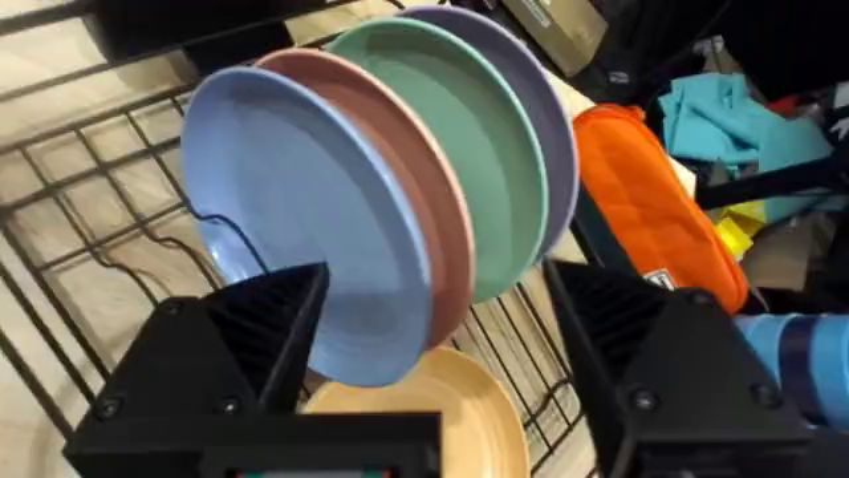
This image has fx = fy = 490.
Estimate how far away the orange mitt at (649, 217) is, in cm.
42.2
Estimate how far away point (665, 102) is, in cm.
166.7
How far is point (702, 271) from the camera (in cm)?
42.4
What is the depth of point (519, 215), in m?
0.261
